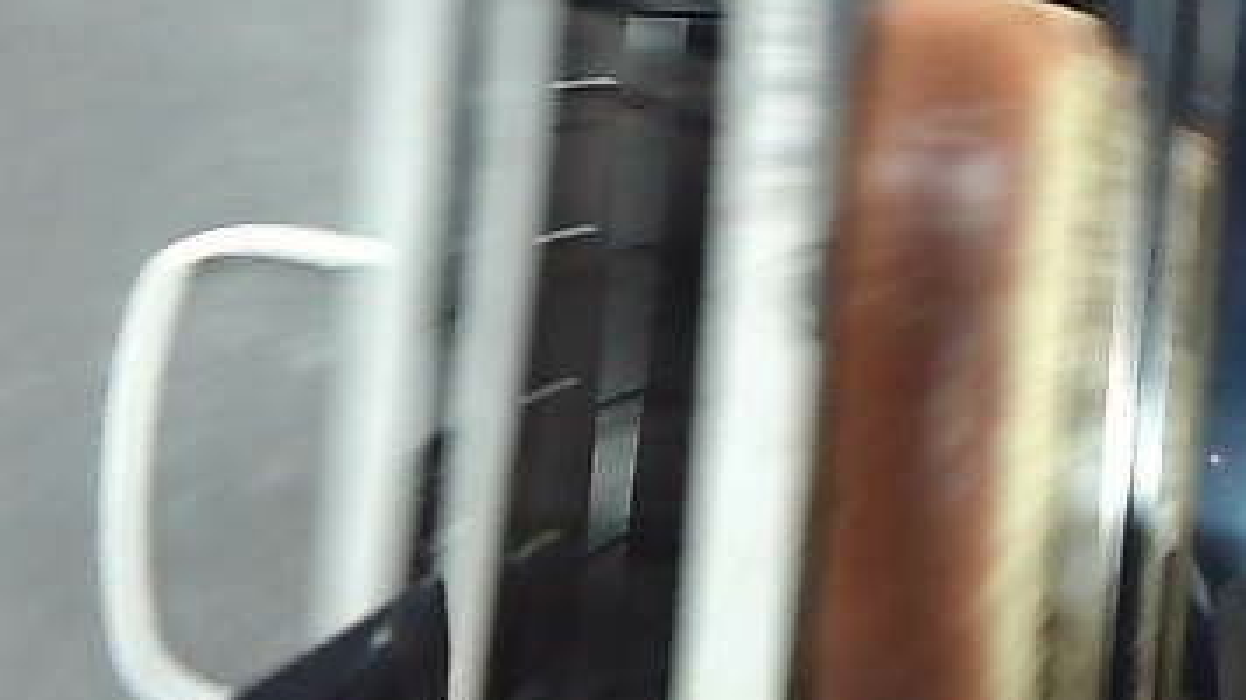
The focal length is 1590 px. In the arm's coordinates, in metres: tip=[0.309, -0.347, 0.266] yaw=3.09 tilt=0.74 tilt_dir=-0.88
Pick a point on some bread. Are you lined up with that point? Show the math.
Bread: at (953, 481)
Going straight down, the gripper lands at: (837, 627)
Gap right in the image ≈ -0.011 m (measured parallel to the ground, though from here the point appears right of the landing spot)
Gap up in the image ≈ 0.014 m
Image right, in the arm's axes = (cos(yaw), sin(yaw)) = (cos(3.09), sin(3.09)) = (-0.999, 0.052)
Image up, in the arm's axes = (-sin(yaw), cos(yaw)) = (-0.052, -0.999)
Move = gap right * image right + gap up * image up = -0.011 * (-0.999, 0.052) + 0.014 * (-0.052, -0.999) = (0.010, -0.015) m
New position = tip + move = (0.309, -0.347) + (0.010, -0.015) = (0.319, -0.362) m
Length of the move = sqrt(0.010^2 + (-0.015)^2) = 0.018 m
Lined up (within 0.02 m)? 0.018 < 0.02, so yes
